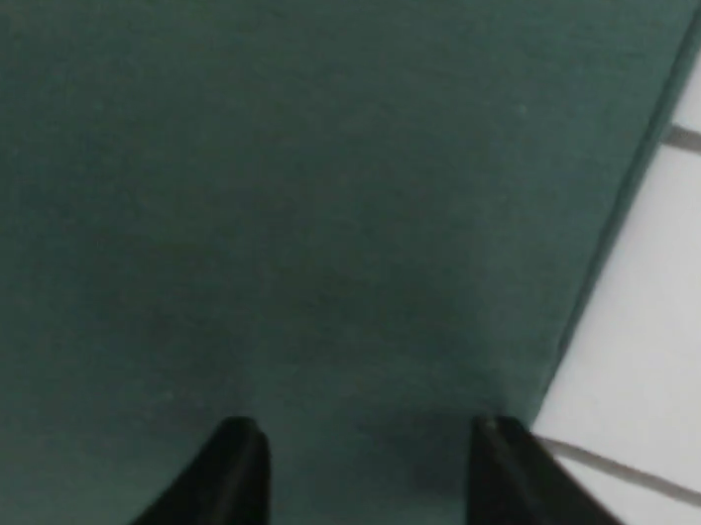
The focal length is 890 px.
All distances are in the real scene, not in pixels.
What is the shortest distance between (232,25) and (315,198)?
0.02 meters

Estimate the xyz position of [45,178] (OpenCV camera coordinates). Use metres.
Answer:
(-0.038, -0.011, 0.113)

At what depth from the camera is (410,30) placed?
103 millimetres

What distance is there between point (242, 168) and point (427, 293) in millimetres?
30

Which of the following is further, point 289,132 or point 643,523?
point 643,523

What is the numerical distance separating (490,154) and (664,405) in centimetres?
4.7

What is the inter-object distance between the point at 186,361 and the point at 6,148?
0.04m

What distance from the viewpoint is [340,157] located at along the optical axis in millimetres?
110

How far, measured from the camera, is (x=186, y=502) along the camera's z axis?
0.09 m

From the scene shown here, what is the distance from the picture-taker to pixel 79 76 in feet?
0.35

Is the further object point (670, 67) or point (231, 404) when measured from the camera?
point (231, 404)

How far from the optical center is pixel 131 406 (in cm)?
12.9

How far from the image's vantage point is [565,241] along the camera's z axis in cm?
11.5

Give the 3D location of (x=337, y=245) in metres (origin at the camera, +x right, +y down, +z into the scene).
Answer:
(-0.002, -0.002, 0.116)

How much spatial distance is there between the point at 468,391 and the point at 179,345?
4.1cm

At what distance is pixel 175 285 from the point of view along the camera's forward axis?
0.12 m

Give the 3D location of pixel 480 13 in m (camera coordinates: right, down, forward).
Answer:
(0.015, -0.028, 0.102)

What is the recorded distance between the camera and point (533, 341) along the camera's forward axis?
0.12m

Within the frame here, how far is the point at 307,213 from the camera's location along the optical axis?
11.4cm

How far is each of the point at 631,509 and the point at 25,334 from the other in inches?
3.63
